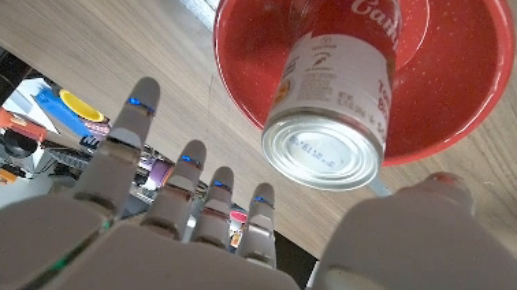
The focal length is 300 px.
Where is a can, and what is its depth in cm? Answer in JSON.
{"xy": [339, 93], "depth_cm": 13.6}
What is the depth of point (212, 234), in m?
0.118
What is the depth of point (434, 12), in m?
0.176
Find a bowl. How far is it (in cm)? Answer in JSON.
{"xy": [464, 44], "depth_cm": 16.6}
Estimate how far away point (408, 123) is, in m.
0.212
